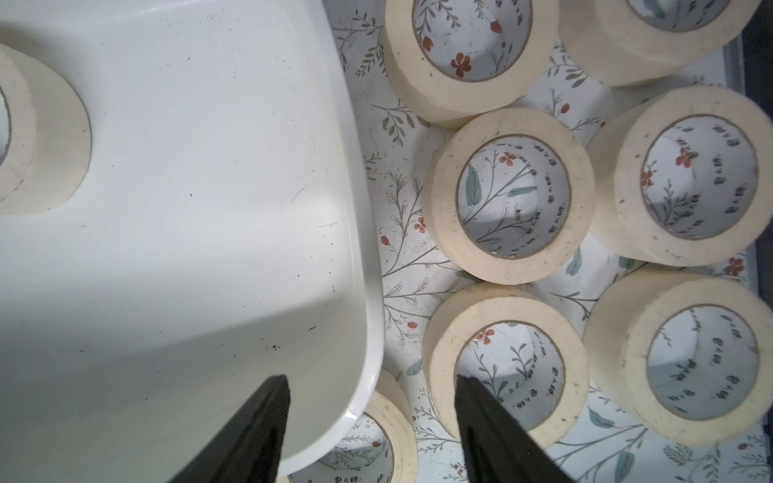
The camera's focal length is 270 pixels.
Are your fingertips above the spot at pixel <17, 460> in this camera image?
yes
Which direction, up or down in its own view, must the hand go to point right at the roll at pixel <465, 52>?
up
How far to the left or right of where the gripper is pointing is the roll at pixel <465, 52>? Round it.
0.07 m to the right
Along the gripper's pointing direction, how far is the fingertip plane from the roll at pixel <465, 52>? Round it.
about 0.20 m
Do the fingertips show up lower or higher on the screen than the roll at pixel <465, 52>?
lower
